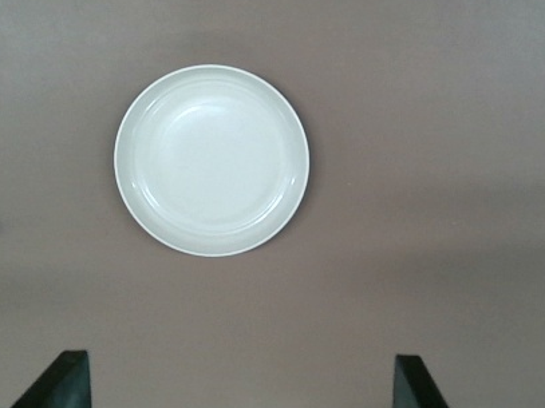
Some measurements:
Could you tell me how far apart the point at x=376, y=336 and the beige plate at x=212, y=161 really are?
approximately 273 mm
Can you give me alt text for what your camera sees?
A white plate on a plain grey-brown surface, seen from above with two dark gripper fingers at the bottom edge.
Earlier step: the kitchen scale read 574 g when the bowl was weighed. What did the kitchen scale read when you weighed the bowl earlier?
The kitchen scale read 574 g.
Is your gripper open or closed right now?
It's open
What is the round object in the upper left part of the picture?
A white plate
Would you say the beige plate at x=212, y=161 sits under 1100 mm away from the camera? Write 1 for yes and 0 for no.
1
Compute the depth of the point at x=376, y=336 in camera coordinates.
approximately 598 mm
